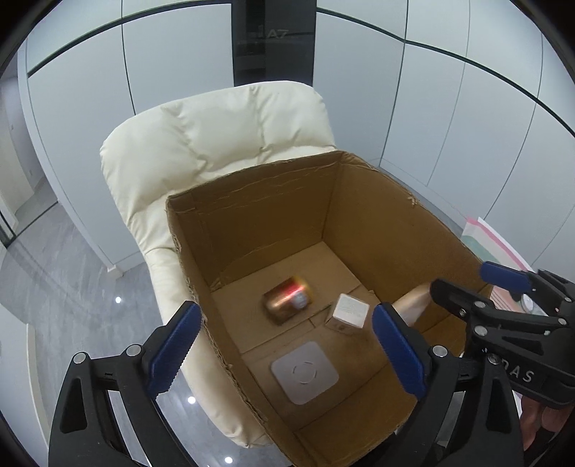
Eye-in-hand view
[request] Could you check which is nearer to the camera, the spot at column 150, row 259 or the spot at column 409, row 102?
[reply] The spot at column 150, row 259, by the look of it.
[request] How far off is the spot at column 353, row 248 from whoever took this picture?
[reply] 40.1 cm, roughly.
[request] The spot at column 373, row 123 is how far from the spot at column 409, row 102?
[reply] They're about 32.0 cm apart.
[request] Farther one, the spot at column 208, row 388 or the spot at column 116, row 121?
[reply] the spot at column 116, row 121
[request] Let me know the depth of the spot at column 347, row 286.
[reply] About 40.4 cm.
